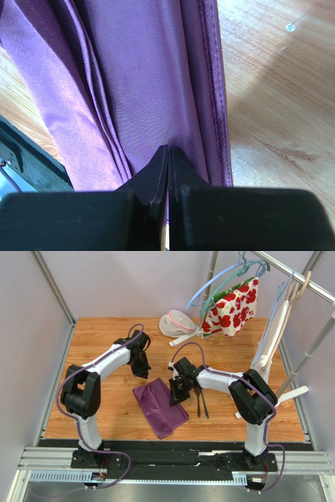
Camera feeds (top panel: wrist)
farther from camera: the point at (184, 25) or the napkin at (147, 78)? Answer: the napkin at (147, 78)
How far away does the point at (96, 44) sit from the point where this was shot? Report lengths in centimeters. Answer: about 13.5 centimeters
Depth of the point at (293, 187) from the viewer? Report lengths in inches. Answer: about 4.7 inches
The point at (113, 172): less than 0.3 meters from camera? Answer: yep
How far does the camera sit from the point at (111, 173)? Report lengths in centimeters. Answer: about 20.1 centimeters
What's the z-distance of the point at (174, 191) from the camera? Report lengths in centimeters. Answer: about 7.6 centimeters
